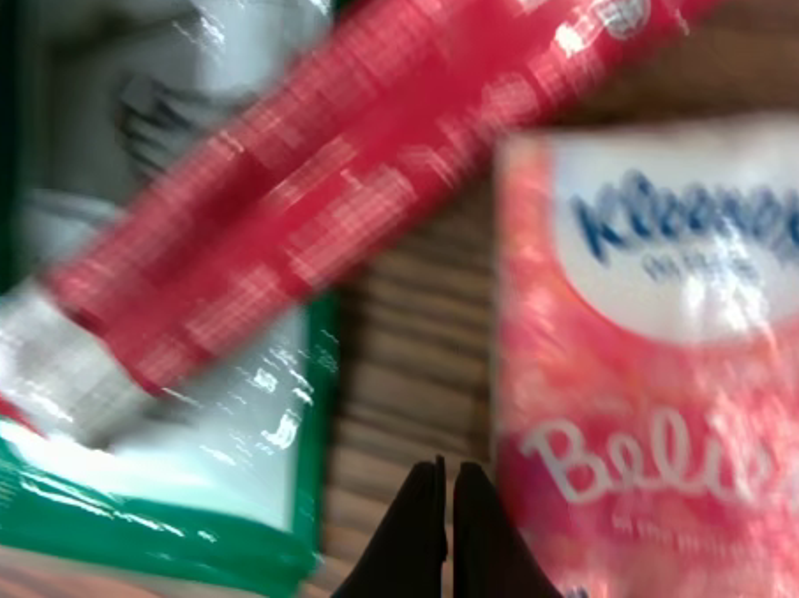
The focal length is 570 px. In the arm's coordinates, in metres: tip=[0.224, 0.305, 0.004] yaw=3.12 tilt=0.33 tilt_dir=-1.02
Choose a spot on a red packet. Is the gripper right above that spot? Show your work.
Red packet: at (729, 251)
Spot straight below the gripper: (462, 449)
Gap right in the picture ≈ 0.038 m
Gap up in the picture ≈ 0.042 m
Picture right, in the arm's axes = (cos(yaw), sin(yaw)) = (cos(3.12), sin(3.12)) = (-1.000, 0.022)
Picture up, in the arm's axes = (-sin(yaw), cos(yaw)) = (-0.022, -1.000)
Move = gap right * picture right + gap up * picture up = 0.038 * (-1.000, 0.022) + 0.042 * (-0.022, -1.000) = (-0.039, -0.041) m
New position = tip + move = (0.224, 0.305) + (-0.039, -0.041) = (0.185, 0.264) m
Distance to move = sqrt((-0.039)^2 + (-0.041)^2) = 0.057 m
Lined up (within 0.02 m)? 0.057 >= 0.02, so no
